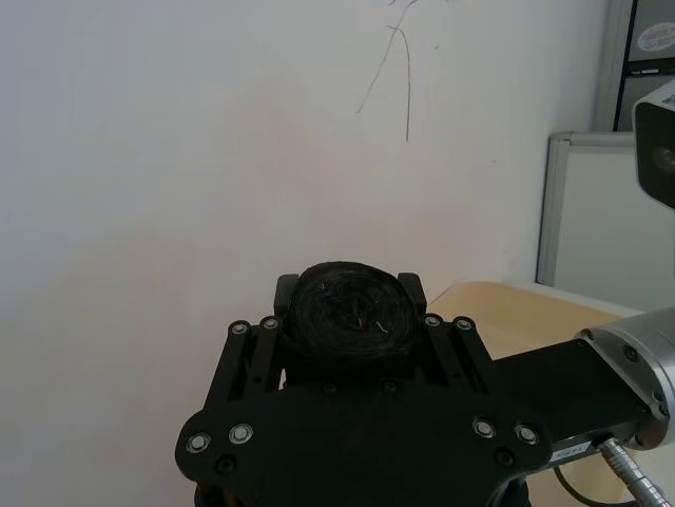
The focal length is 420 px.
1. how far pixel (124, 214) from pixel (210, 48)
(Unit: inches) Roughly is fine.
Roughly 5 in.
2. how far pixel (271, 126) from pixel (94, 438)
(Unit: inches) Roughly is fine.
Roughly 10 in.
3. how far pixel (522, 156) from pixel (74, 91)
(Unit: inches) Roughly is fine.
Roughly 26 in.
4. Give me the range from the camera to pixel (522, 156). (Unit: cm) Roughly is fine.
That's 69 cm.
